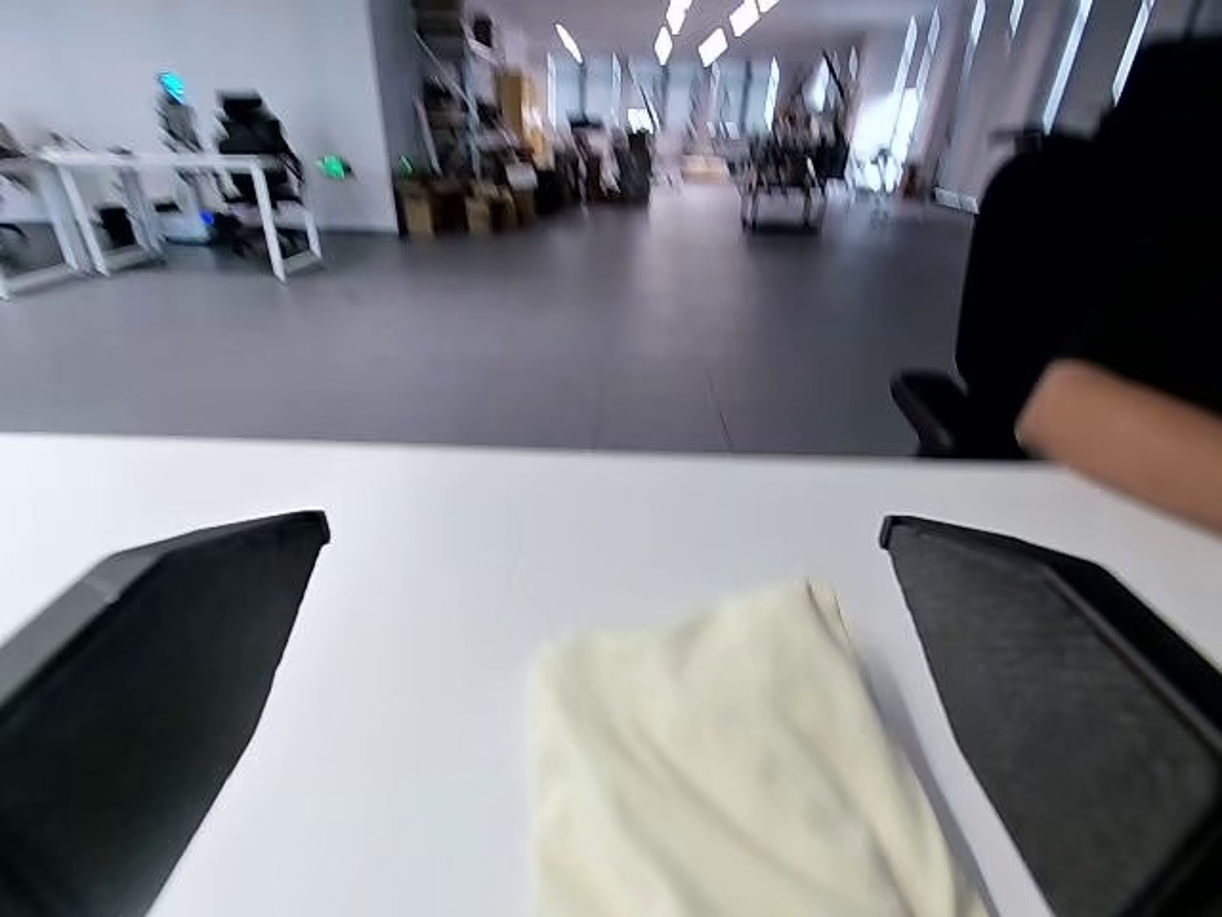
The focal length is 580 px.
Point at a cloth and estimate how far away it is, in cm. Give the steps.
Pixel: (718, 774)
Opposite edges: (531, 749), (898, 749)
Apparent size = 898 − 531 = 367 px
Real size ≈ 16.1 cm
Depth = focal length × real size ÷ apparent size = 580 × 16.1 ÷ 367 = 25.4 cm
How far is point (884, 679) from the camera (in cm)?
29.0
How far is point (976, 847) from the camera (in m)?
0.221
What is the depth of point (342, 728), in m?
0.257
